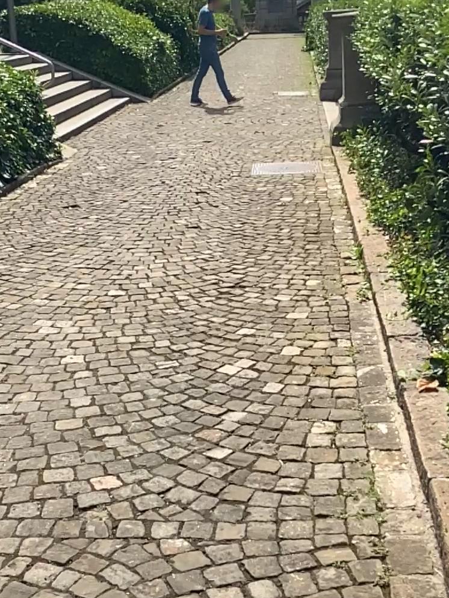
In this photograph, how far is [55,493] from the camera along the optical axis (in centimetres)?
303

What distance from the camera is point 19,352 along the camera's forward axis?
4209mm

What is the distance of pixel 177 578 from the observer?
256cm

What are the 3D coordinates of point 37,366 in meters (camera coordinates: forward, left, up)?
(4.06, 0.79, -0.29)

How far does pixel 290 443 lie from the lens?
10.9 feet

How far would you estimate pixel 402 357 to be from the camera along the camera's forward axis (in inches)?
156

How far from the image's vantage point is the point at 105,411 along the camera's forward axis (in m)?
3.62

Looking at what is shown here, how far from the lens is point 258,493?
2.99m

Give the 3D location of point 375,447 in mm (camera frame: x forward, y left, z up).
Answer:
(3222, -508, -500)

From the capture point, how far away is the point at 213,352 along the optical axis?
4.16m

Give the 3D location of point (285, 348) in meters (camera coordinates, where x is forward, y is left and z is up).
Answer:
(4.17, -0.27, -0.22)

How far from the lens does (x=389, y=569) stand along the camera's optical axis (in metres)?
2.53
